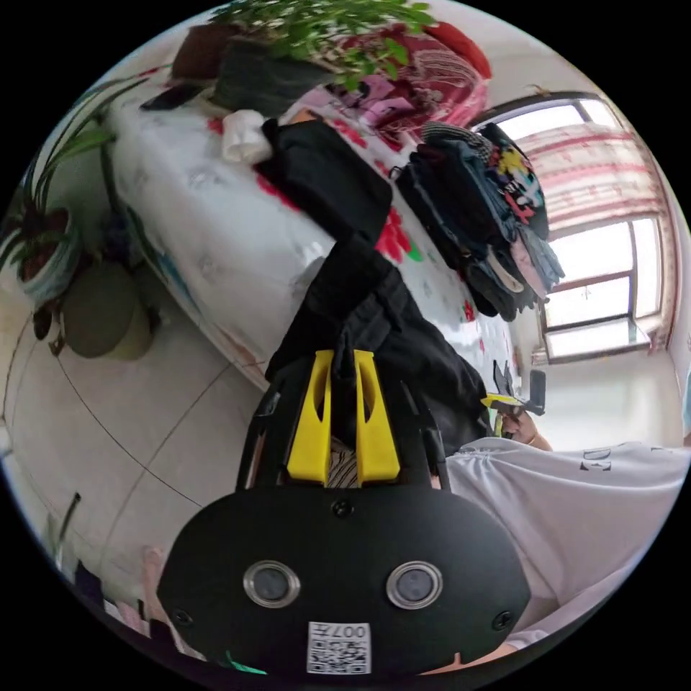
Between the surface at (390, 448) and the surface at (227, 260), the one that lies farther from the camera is the surface at (227, 260).
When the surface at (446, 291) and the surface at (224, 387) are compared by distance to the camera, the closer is the surface at (446, 291).
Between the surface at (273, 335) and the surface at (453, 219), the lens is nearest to the surface at (273, 335).
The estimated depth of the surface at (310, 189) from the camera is 8.4 inches.
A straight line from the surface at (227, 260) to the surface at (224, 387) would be 31.0 inches long.
